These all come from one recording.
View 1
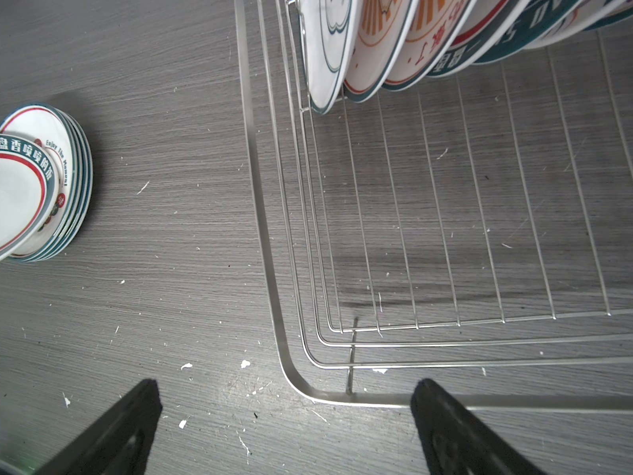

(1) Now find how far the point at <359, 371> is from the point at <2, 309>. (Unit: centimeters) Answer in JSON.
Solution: {"value_cm": 54.5}
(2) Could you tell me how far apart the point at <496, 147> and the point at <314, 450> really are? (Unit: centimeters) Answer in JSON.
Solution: {"value_cm": 30.5}
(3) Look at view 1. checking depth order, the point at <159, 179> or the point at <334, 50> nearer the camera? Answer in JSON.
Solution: {"value": "point at <334, 50>"}
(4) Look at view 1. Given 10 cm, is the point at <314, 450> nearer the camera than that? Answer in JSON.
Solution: {"value": false}
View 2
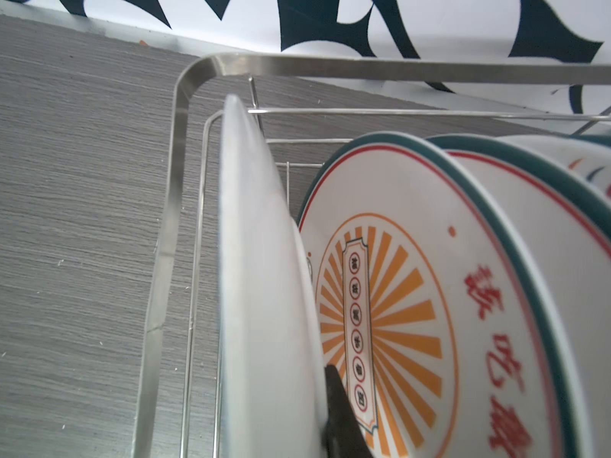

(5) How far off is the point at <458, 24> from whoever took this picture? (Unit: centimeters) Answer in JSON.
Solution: {"value_cm": 22.4}
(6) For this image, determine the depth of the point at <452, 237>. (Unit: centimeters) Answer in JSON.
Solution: {"value_cm": 7.6}
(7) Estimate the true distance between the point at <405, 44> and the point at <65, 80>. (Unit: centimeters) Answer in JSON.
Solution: {"value_cm": 33.4}
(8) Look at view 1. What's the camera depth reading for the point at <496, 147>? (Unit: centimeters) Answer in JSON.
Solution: {"value_cm": 24.3}
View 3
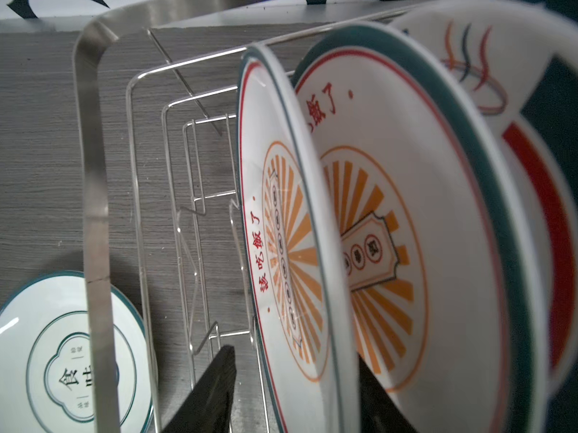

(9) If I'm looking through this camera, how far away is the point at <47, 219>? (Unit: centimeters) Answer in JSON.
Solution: {"value_cm": 25.2}
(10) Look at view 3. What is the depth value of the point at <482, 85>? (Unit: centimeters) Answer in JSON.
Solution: {"value_cm": 7.4}
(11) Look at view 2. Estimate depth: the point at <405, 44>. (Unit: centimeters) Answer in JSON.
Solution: {"value_cm": 25.0}
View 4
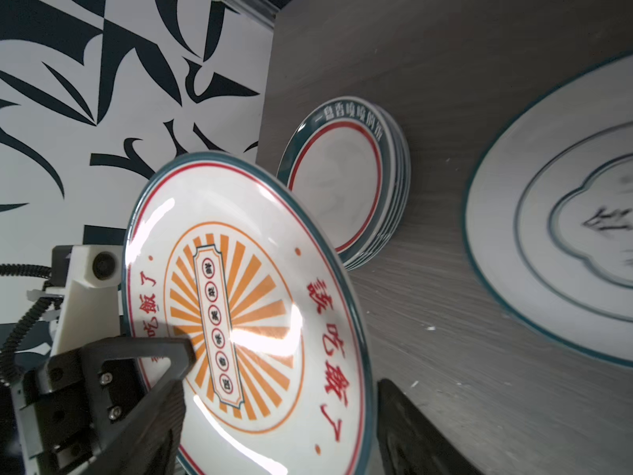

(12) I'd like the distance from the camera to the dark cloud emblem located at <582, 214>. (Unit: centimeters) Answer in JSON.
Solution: {"value_cm": 20.9}
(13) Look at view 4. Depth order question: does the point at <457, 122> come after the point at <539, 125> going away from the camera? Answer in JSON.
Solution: {"value": true}
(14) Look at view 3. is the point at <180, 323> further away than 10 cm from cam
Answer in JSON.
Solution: {"value": true}
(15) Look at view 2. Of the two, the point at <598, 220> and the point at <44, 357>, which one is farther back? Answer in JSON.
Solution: {"value": "point at <44, 357>"}
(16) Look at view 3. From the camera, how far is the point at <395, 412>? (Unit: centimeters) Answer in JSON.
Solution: {"value_cm": 6.1}
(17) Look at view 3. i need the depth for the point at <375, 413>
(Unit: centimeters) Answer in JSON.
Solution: {"value_cm": 6.1}
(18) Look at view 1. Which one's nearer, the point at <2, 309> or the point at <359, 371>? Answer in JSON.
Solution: {"value": "point at <359, 371>"}
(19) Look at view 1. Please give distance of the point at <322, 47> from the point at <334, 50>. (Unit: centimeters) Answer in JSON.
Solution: {"value_cm": 2.4}
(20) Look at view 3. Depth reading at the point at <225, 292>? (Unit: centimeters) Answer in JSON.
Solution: {"value_cm": 22.9}
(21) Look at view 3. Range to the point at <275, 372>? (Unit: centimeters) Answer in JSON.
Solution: {"value_cm": 14.7}
